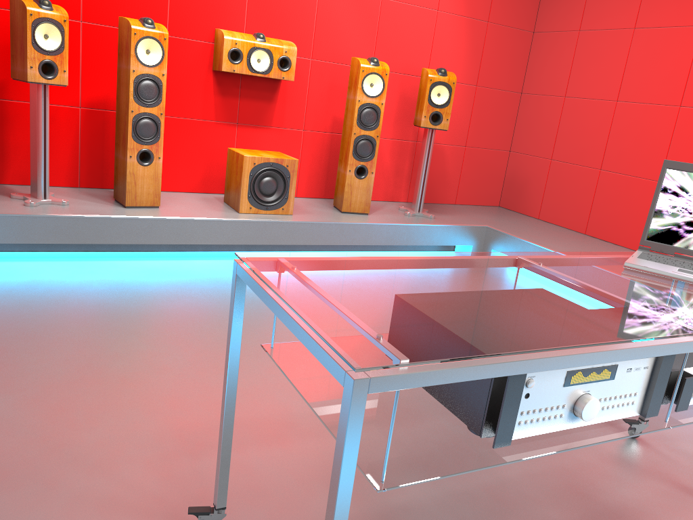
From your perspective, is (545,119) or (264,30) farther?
(545,119)

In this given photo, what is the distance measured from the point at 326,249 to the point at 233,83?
4.23ft

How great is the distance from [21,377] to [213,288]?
1.19 metres

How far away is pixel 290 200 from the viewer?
3848 millimetres

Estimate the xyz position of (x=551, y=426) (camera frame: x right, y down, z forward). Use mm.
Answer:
(371, 301, 1087)

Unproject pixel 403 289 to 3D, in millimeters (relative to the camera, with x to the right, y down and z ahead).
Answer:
(109, 57, 1157)

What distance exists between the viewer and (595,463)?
1.94 m

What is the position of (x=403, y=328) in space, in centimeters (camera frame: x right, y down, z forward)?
(9, 11, 96)

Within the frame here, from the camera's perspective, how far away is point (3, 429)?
5.59 feet

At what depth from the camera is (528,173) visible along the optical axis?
514 cm

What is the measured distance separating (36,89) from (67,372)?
1797 mm

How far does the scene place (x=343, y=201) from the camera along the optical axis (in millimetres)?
4140

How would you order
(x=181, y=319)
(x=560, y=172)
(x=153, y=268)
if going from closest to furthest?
(x=181, y=319) < (x=153, y=268) < (x=560, y=172)

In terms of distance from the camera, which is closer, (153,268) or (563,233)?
(153,268)

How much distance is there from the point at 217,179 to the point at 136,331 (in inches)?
77.3

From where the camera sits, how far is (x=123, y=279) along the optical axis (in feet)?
9.95

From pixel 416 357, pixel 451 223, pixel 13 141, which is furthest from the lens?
pixel 451 223

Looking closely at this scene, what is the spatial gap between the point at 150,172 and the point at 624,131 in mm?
3265

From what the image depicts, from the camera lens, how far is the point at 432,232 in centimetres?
421

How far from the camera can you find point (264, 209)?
12.4ft

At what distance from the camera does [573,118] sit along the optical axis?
4.71m

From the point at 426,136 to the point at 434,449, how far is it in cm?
356

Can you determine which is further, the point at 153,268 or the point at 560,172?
the point at 560,172
